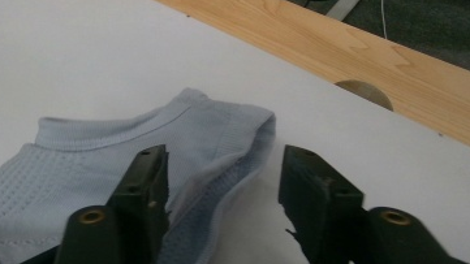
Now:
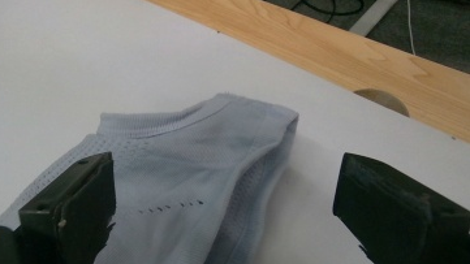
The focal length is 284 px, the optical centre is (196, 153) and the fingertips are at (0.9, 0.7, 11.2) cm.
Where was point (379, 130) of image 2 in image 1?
[363, 127]
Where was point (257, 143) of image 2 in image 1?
[220, 154]
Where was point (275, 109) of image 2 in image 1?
[242, 111]
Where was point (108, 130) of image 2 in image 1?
[45, 141]
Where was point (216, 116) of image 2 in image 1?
[173, 124]
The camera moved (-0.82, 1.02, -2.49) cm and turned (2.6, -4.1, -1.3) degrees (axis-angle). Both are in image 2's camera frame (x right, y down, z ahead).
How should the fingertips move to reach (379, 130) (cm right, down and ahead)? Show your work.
Same point in image 1: (363, 127)
Lens distortion: small
With the camera's turn undone = (363, 127) rotated by (-2.6, 4.1, 1.3) degrees = (391, 143)
Shift in y = 143 - 130 = 13 px
Pixels from centre = 143 - 153 = -10 px
Depth = (focal length * move down - pixels from centre * move ahead) / shift = (284 * 1.02 - (-10) * (-2.49)) / 13 = (289.68 - 24.9) / 13 = 264.78 / 13 = 20.4 cm
Right of the camera: about 13.3 cm
Down from the camera: about -1.6 cm
Offset = (right, down, depth) - fingertips = (13.3, -1.6, 20.4) - (0.9, 0.7, 11.2) = (12.4, -2.3, 9.2) cm
Would closing now pinch that exact spot? no
